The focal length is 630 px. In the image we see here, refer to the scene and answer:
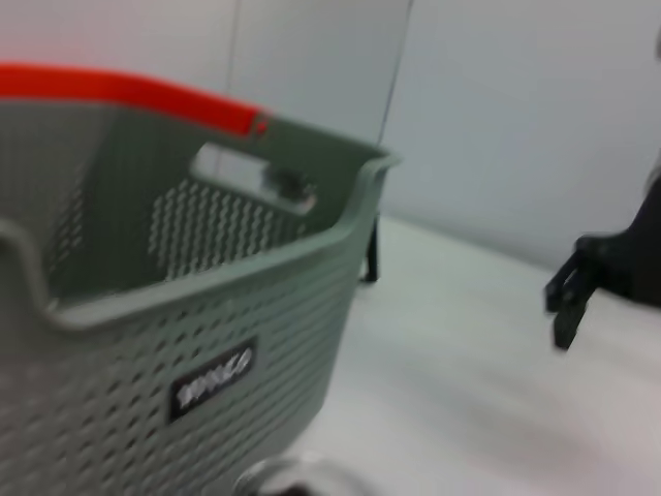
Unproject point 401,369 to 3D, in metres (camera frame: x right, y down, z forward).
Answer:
(0.066, 0.099, 0.534)

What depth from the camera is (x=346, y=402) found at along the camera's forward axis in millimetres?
469

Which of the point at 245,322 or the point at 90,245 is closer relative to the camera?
the point at 245,322

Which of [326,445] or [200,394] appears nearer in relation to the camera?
[200,394]

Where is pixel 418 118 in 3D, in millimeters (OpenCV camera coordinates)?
(148, -208, 979)

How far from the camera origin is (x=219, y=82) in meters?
0.63

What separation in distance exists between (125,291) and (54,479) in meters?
0.33

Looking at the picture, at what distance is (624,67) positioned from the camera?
850 mm

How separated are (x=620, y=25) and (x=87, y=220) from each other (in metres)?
0.73

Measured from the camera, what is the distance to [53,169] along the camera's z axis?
463mm

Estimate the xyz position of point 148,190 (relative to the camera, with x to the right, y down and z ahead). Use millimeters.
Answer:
(-141, -50, 508)

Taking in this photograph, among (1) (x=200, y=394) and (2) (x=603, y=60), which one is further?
(2) (x=603, y=60)

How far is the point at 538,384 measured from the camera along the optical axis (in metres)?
0.56

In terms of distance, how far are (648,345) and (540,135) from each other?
344 mm

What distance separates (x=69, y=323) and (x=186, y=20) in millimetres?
440

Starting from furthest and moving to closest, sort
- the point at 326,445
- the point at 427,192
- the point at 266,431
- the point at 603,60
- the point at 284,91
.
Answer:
the point at 427,192
the point at 603,60
the point at 284,91
the point at 326,445
the point at 266,431

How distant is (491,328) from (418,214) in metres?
0.38

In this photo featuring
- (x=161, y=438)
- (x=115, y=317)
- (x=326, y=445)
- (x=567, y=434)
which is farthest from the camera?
(x=567, y=434)

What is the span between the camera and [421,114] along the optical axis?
3.198 ft

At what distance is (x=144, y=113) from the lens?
19.36 inches

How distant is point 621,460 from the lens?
1.548 ft

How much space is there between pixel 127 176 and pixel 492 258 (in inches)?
22.05

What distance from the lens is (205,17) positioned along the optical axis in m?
0.58
